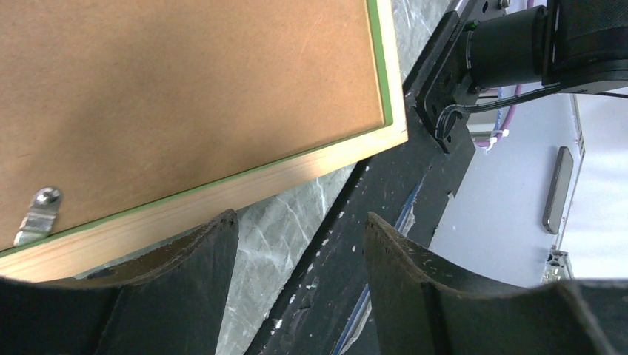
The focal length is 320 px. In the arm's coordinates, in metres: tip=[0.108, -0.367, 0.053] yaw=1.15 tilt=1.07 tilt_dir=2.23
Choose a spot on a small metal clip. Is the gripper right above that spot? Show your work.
Small metal clip: at (38, 222)
Going straight down, the gripper lands at: (255, 209)
Gap right in the image ≈ -0.093 m
Gap up in the image ≈ 0.003 m
Image right, in the arm's axes = (cos(yaw), sin(yaw)) = (cos(1.15), sin(1.15)) = (0.408, 0.913)
Image up, in the arm's axes = (-sin(yaw), cos(yaw)) = (-0.913, 0.408)
Move = gap right * image right + gap up * image up = -0.093 * (0.408, 0.913) + 0.003 * (-0.913, 0.408) = (-0.041, -0.084) m
Goal = tip + move = (0.108, -0.367) + (-0.041, -0.084) = (0.067, -0.451) m
Length of the move = sqrt((-0.041)^2 + (-0.084)^2) = 0.093 m
Lined up (within 0.02 m)? 0.093 >= 0.02, so no
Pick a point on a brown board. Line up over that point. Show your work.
Brown board: at (164, 94)
Going straight down, the gripper lands at: (255, 209)
Gap right in the image ≈ -0.056 m
Gap up in the image ≈ 0.050 m
Image right, in the arm's axes = (cos(yaw), sin(yaw)) = (cos(1.15), sin(1.15)) = (0.408, 0.913)
Image up, in the arm's axes = (-sin(yaw), cos(yaw)) = (-0.913, 0.408)
Move = gap right * image right + gap up * image up = -0.056 * (0.408, 0.913) + 0.050 * (-0.913, 0.408) = (-0.068, -0.031) m
Goal = tip + move = (0.108, -0.367) + (-0.068, -0.031) = (0.040, -0.398) m
Length of the move = sqrt((-0.068)^2 + (-0.031)^2) = 0.075 m
Lined up before the move (within 0.02 m)? 0.075 >= 0.02, so no
